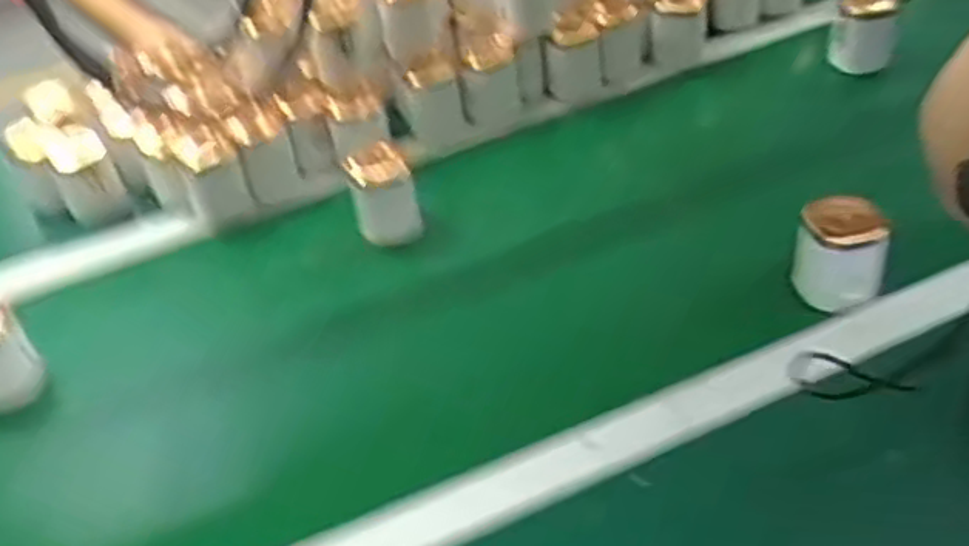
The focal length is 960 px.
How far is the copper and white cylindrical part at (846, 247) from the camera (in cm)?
75.7
